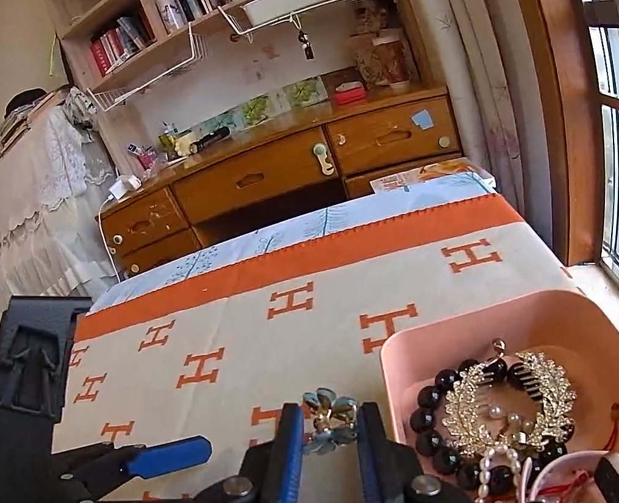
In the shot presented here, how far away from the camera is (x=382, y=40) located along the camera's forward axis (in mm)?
993

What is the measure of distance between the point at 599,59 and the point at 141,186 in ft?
4.397

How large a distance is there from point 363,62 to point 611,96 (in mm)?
907

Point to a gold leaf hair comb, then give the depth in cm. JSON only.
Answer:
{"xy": [511, 403], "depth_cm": 17.3}

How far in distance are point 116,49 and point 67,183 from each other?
22.84 inches

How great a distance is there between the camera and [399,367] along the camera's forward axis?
0.671 feet

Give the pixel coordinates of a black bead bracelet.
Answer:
[429,433]

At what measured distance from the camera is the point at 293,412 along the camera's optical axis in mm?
105

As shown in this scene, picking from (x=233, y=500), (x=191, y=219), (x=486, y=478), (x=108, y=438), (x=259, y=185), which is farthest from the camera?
(x=191, y=219)

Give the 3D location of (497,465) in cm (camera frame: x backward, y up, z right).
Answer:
(-13.8, -9.8, 9.0)

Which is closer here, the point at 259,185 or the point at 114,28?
the point at 259,185

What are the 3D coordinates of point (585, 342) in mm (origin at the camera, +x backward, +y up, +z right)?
(-169, -46, 161)

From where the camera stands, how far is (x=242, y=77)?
1.408 m

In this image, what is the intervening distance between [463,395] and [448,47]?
0.889m

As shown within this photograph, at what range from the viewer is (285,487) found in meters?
0.071

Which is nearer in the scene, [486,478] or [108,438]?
[486,478]

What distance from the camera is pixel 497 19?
0.675 meters

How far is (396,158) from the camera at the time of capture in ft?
3.168

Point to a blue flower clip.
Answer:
(328, 421)

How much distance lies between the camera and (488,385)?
181 millimetres
